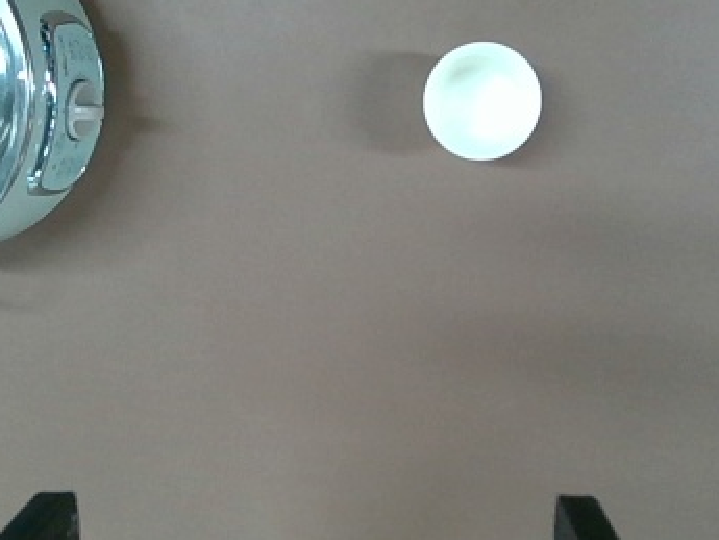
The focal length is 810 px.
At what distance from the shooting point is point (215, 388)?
0.67 meters

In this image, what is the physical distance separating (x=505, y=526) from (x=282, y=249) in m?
0.30

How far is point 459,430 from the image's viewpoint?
66.4 cm

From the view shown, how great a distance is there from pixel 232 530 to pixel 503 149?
0.40 meters

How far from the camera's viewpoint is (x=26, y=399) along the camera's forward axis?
0.67 meters

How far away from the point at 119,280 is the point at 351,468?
0.24m

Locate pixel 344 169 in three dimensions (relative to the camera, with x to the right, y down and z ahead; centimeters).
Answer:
(-1.1, -7.8, 62.3)

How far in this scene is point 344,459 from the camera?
0.67m

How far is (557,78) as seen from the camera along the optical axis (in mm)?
601

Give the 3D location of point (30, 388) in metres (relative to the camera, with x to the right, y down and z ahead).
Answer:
(-0.272, 0.098, 0.672)

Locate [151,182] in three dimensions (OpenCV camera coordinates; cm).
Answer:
(-16.3, -6.9, 63.1)

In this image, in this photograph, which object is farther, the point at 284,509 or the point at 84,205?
the point at 284,509

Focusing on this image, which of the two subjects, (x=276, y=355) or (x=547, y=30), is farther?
(x=276, y=355)

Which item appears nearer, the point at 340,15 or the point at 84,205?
the point at 340,15

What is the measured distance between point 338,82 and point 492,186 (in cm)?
14.3

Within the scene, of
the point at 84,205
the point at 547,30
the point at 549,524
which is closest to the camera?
the point at 547,30

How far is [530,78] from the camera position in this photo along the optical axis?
20.39 inches

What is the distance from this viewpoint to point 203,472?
68.1cm

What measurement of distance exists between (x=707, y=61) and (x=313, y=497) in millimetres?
465

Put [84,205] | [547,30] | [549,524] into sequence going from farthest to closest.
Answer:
[549,524]
[84,205]
[547,30]

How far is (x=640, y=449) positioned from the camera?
66.1cm

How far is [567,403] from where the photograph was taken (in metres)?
0.66

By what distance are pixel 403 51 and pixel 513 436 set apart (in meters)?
0.32
